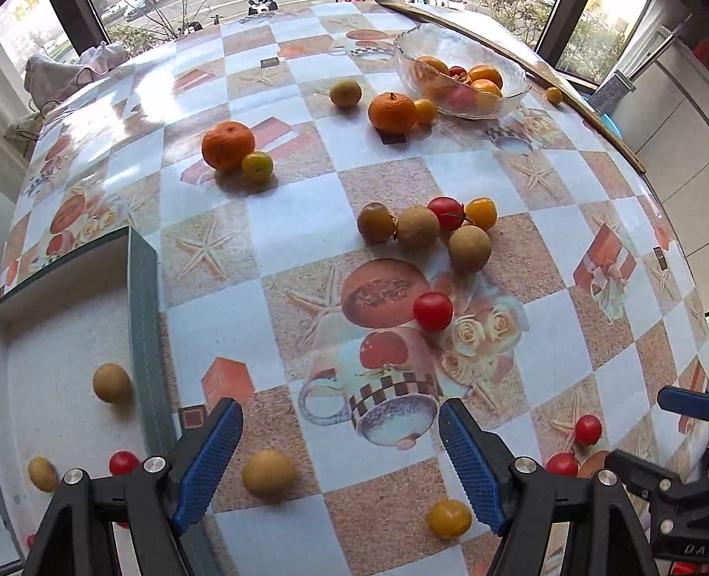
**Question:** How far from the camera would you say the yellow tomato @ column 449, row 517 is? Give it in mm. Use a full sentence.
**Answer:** The yellow tomato @ column 449, row 517 sits 121 millimeters from the camera.

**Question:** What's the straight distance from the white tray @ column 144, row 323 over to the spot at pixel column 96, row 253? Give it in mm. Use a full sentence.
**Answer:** Going straight from the white tray @ column 144, row 323 to the spot at pixel column 96, row 253 covers 72 millimeters.

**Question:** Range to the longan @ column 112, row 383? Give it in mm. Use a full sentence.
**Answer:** The z-distance from the camera to the longan @ column 112, row 383 is 128 millimeters.

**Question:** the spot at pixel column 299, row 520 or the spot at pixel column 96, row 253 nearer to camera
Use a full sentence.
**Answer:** In the comparison between the spot at pixel column 299, row 520 and the spot at pixel column 96, row 253, the closer to the camera is the spot at pixel column 299, row 520.

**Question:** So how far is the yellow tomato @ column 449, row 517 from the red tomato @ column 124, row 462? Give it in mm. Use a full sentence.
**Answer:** The real-world distance between the yellow tomato @ column 449, row 517 and the red tomato @ column 124, row 462 is approximately 180 millimeters.

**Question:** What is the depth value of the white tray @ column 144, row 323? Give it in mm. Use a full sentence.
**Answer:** In this image, the depth of the white tray @ column 144, row 323 is roughly 146 millimeters.

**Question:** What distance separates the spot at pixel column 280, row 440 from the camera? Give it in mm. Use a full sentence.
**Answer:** The camera's distance to the spot at pixel column 280, row 440 comes out to 148 millimeters.

